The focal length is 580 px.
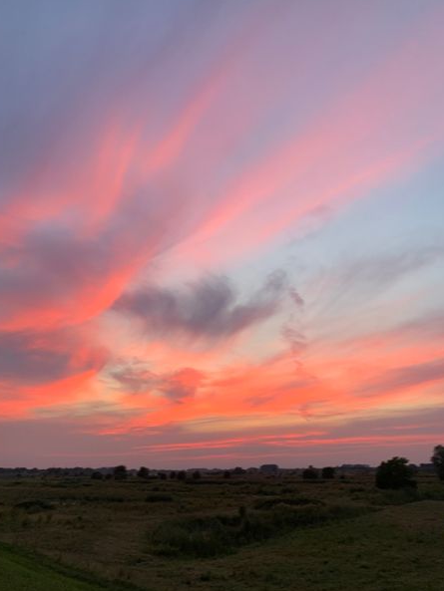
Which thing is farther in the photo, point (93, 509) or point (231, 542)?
point (93, 509)

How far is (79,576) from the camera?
76.3 feet

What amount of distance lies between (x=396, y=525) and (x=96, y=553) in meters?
20.7

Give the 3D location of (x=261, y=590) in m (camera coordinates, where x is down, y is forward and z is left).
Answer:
(13.76, 26.91, -1.86)

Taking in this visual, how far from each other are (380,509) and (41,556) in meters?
34.8

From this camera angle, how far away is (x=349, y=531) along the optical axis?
136ft

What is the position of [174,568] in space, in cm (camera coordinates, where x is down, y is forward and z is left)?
(1593, 3367, 279)

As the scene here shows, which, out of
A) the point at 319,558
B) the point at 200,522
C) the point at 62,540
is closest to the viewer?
the point at 319,558

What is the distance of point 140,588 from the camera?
24055mm

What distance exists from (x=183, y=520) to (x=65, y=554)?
1731 centimetres

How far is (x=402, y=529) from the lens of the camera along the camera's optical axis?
3932cm

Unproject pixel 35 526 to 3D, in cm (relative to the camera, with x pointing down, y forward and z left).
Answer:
(1949, 4867, 1569)

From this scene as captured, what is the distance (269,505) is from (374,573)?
30677mm

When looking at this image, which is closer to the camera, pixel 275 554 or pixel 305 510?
pixel 275 554

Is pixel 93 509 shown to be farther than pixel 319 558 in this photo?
Yes

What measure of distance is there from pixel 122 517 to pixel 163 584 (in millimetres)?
33878

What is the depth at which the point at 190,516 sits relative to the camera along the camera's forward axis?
172ft

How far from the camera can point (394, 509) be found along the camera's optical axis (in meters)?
49.6

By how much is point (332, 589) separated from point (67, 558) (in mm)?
14048

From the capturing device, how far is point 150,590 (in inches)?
948

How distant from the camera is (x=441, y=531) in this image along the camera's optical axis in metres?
38.1

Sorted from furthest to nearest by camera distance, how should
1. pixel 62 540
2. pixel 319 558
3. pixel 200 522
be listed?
pixel 200 522 → pixel 62 540 → pixel 319 558

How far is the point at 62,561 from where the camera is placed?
27.9m
